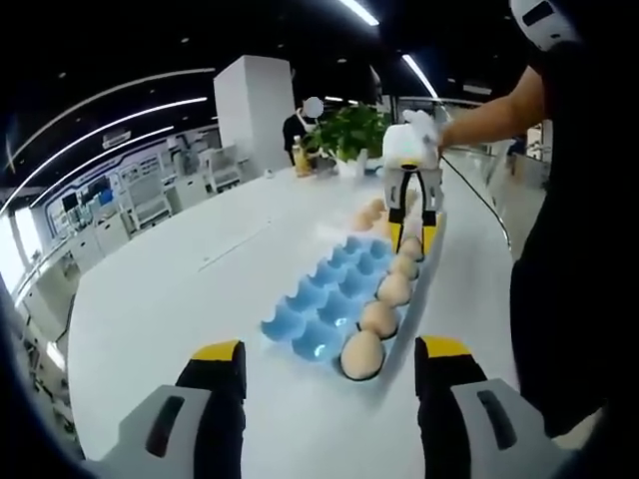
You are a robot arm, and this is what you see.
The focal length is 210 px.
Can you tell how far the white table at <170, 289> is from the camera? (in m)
0.334 m.
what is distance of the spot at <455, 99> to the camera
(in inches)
143.1 in.
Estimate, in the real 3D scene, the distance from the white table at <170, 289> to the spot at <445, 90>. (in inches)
239.2 in.
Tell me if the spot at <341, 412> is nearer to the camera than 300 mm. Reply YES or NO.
YES.
